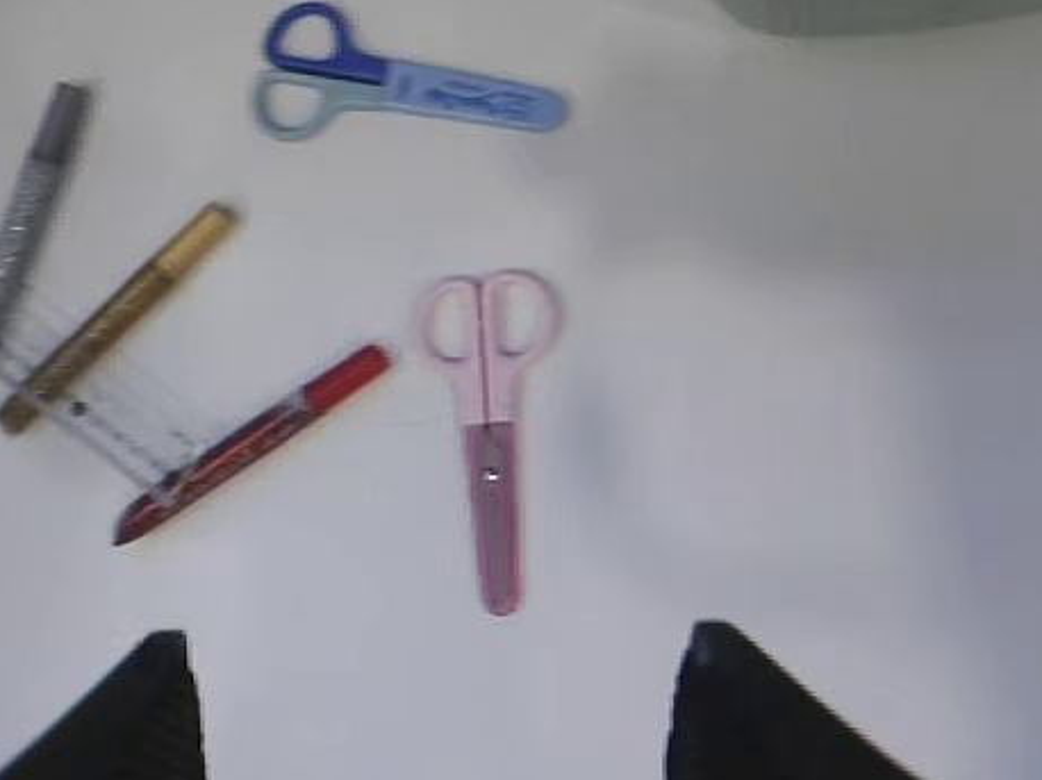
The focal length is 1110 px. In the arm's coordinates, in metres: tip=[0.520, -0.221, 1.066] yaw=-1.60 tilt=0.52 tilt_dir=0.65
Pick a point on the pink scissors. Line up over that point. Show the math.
Pink scissors: at (492, 444)
Going straight down, the gripper lands at: (684, 473)
Offset right in the image ≈ -0.068 m
Offset up in the image ≈ 0.009 m
Image right, in the arm's axes = (cos(yaw), sin(yaw)) = (cos(-1.60), sin(-1.60)) = (-0.029, -1.000)
Image up, in the arm's axes = (-sin(yaw), cos(yaw)) = (1.000, -0.029)
Move = offset right * image right + offset up * image up = -0.068 * (-0.029, -1.000) + 0.009 * (1.000, -0.029) = (0.011, 0.068) m
Target = tip + move = (0.520, -0.221) + (0.011, 0.068) = (0.531, -0.153) m
Distance to move = sqrt(0.011^2 + 0.068^2) = 0.069 m
Lined up before the move (within 0.02 m)? 0.069 >= 0.02, so no
